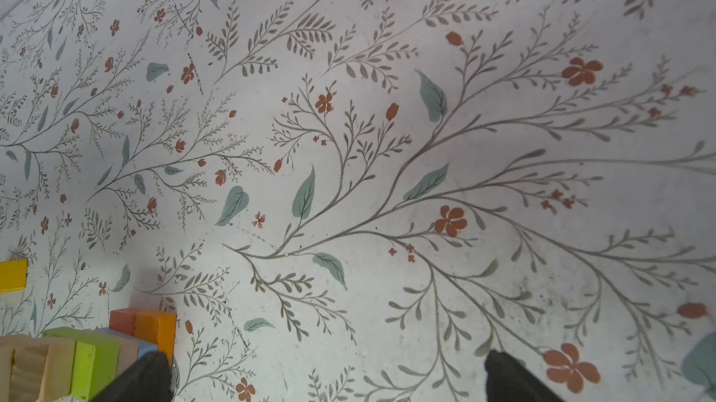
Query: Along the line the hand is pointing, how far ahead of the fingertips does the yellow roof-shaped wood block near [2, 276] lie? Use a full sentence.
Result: The remaining forward travel before the fingers are even with the yellow roof-shaped wood block near [2, 276] is 21.2 cm.
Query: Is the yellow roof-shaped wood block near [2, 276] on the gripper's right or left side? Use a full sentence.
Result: Compared with the jaws, the yellow roof-shaped wood block near [2, 276] is off to the left.
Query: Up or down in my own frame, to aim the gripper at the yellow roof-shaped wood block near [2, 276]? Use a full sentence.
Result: For pointing at the yellow roof-shaped wood block near [2, 276], the required vertical shift in the tool frame is down.
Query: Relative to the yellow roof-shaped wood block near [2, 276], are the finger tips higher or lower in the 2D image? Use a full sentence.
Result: The finger tips are lower in the 2D image.
